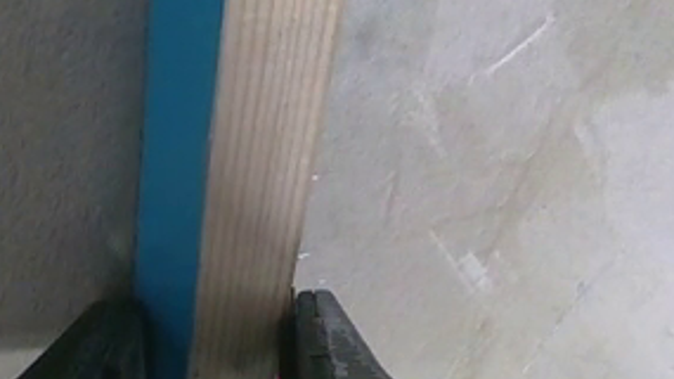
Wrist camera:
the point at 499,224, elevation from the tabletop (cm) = 0.0
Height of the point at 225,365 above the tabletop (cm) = 1.8
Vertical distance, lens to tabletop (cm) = 9.9
